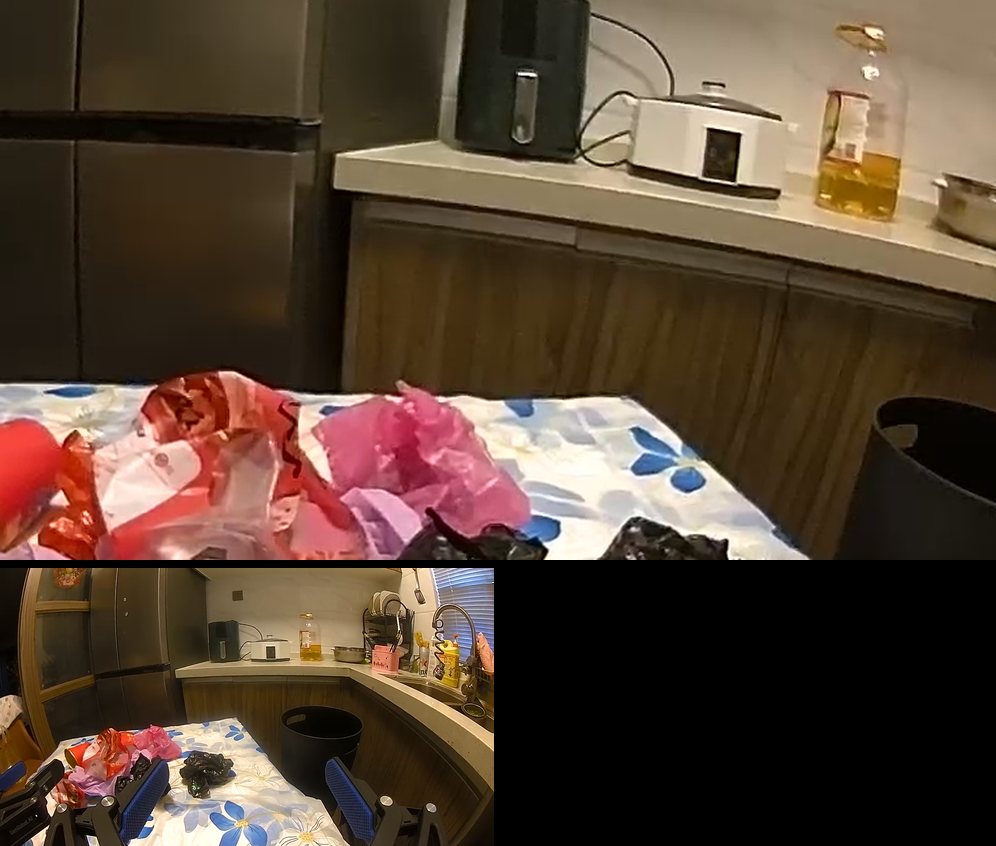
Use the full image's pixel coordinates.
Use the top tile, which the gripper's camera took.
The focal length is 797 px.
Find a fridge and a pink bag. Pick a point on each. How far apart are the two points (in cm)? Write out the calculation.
Fridge: at (151, 56), depth ≈ 98.3 cm
Pink bag: at (425, 447), depth ≈ 43.6 cm
Offset across the image ≈ 57.1 cm
Depth offset = 98.3 - 43.6 = 54.7 cm
Total distance = √(offset across the image² + depth offset²) = √(57.1² + 54.7²) = 79.1 cm
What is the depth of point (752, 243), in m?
0.939
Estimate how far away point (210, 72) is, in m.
0.967
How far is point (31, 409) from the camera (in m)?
0.564
